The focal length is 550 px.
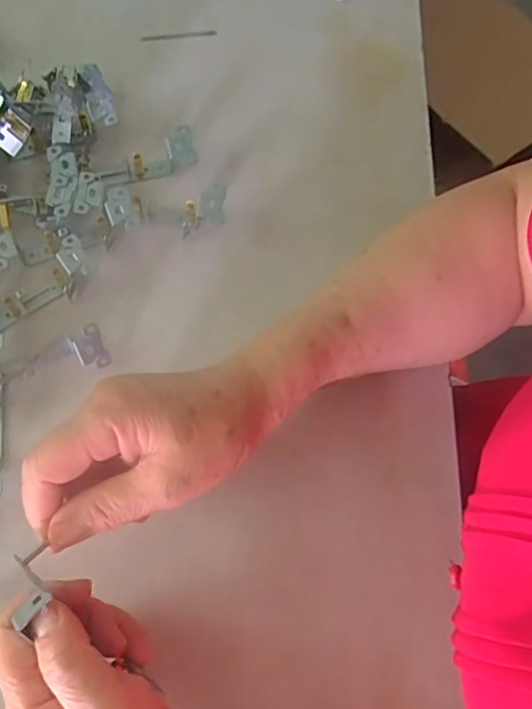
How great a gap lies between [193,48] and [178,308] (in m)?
0.227

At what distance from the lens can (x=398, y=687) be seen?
1.088ft

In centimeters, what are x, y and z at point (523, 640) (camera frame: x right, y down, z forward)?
(10.5, 11.9, 23.3)

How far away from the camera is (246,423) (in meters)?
0.275

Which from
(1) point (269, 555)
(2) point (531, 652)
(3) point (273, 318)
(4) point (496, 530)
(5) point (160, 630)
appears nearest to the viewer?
(2) point (531, 652)

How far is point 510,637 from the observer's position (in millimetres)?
237

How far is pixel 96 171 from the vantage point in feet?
1.370

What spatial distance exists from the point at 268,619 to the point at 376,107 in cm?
38.9

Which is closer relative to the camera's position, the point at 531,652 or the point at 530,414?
the point at 531,652

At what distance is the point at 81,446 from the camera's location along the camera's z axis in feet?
0.808

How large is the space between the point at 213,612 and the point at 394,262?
0.780 ft

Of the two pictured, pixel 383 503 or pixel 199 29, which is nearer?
pixel 383 503

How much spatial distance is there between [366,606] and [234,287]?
0.233 m

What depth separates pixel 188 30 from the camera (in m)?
0.475

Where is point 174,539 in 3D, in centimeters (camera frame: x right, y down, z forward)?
(-5.9, 11.8, 33.2)

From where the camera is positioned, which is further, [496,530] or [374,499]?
[374,499]

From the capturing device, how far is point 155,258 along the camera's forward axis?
0.401m

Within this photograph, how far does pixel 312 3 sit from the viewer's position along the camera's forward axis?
0.495 metres

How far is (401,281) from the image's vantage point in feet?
1.099

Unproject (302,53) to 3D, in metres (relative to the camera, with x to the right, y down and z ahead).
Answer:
(0.025, -0.236, 0.469)

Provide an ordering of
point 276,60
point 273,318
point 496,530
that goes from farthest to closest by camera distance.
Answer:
1. point 276,60
2. point 273,318
3. point 496,530

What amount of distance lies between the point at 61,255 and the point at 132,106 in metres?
0.155
